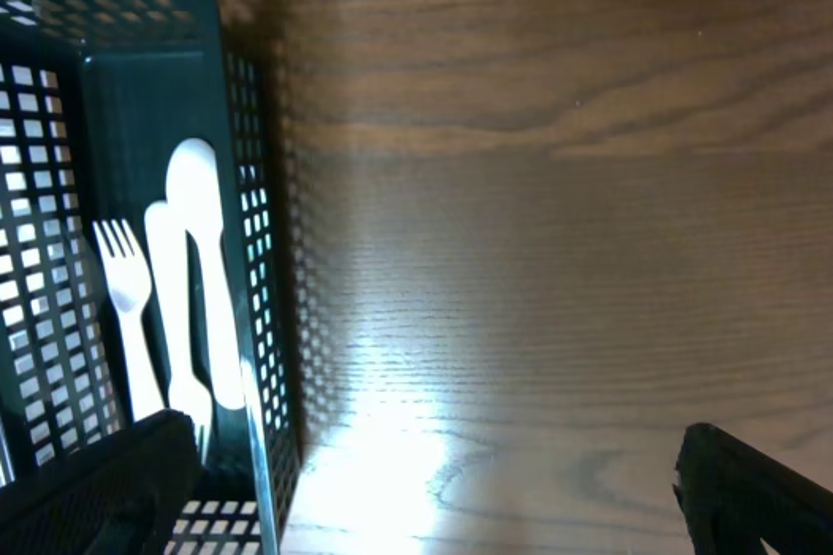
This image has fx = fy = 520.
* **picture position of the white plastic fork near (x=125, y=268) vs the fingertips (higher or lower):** higher
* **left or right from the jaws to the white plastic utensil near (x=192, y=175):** left
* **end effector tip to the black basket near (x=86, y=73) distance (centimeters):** 29
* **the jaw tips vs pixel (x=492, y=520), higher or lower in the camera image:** higher
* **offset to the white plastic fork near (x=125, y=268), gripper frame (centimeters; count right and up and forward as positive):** -18, -5, 19
